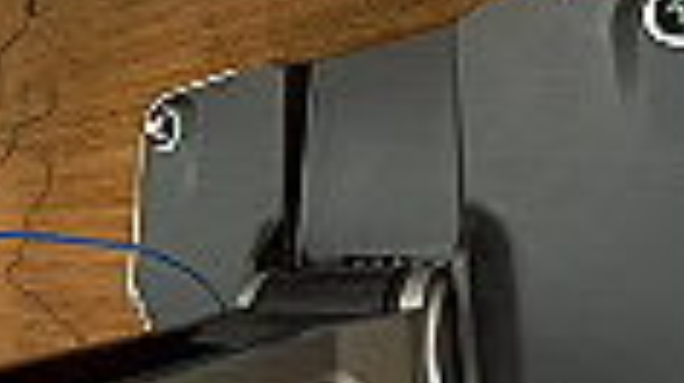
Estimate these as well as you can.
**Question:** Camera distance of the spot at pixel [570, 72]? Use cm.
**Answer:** 43cm.

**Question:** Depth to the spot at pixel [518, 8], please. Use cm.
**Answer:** 46cm.

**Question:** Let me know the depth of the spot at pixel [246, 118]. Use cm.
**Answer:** 59cm.

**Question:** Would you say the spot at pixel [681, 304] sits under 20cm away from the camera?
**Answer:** No.

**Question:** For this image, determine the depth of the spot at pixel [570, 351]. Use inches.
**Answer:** 16in.

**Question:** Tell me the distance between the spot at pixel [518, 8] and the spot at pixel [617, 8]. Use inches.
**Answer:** 3in.

